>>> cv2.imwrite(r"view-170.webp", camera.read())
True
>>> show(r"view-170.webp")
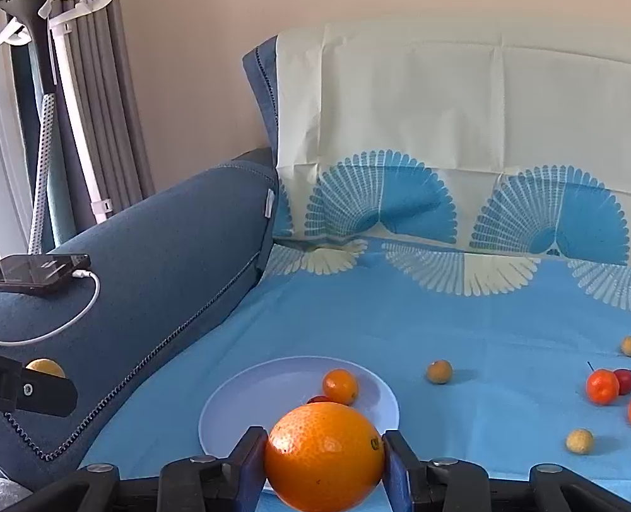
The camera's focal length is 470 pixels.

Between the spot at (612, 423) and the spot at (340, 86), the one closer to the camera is the spot at (612, 423).
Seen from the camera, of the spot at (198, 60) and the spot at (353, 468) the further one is the spot at (198, 60).
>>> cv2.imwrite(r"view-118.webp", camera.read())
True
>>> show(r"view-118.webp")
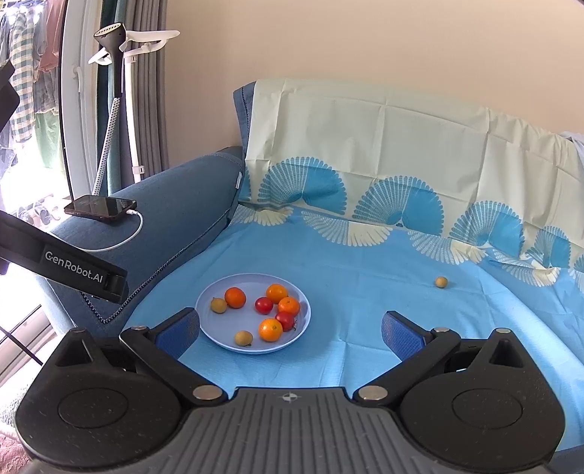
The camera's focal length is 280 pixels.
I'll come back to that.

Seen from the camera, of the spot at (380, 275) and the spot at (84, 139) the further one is the spot at (84, 139).
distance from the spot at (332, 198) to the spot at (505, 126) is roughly 58.2 cm
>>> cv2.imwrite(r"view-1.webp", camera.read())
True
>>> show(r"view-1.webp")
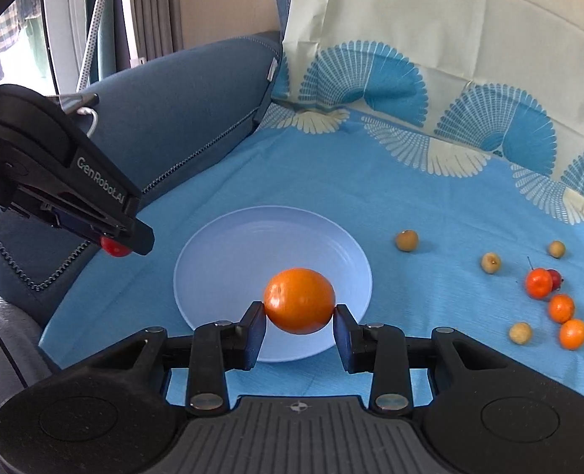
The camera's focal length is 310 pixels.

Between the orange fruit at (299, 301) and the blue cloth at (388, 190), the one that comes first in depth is the orange fruit.
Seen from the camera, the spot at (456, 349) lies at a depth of 8.0 cm.
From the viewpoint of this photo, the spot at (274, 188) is 43.3 cm away.
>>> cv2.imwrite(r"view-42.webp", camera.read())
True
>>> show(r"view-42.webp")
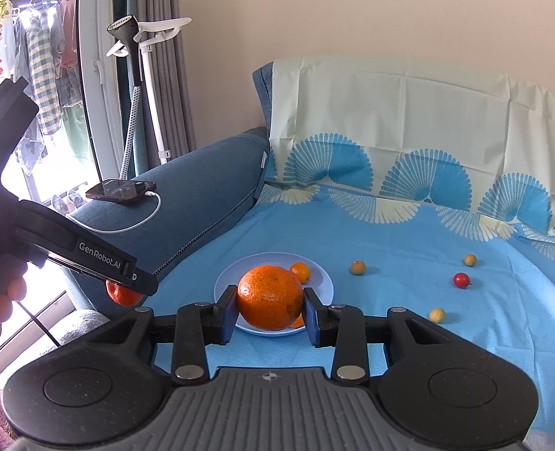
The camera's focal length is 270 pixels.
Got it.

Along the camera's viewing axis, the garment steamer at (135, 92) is 73.2 cm out.
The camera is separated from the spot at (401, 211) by 65.4 cm.
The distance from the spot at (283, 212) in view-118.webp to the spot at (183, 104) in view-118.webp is 65.5 cm.
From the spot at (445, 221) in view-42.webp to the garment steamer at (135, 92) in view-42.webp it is 99.0 cm.
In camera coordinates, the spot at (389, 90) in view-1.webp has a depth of 53.3 cm.
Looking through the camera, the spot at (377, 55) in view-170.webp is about 73.2 cm away.
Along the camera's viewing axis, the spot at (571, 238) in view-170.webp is 67.6 cm out.
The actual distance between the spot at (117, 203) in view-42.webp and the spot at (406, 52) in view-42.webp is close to 84.2 cm.
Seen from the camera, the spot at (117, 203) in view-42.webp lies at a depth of 42.9 cm.
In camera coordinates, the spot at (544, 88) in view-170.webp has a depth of 64.6 cm.
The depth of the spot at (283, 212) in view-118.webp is 80.8 cm.
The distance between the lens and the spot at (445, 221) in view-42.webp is 59.8 cm.
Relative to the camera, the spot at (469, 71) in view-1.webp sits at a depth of 45.3 cm.
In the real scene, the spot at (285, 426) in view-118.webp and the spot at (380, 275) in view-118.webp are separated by 58.2 cm, point to point.
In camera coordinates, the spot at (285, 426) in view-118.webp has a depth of 4.6 cm.
